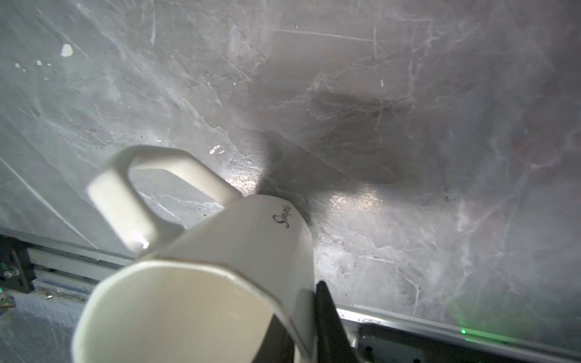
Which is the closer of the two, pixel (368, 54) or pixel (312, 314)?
pixel (312, 314)
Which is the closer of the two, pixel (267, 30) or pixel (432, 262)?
pixel (267, 30)
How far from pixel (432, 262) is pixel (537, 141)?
100 millimetres
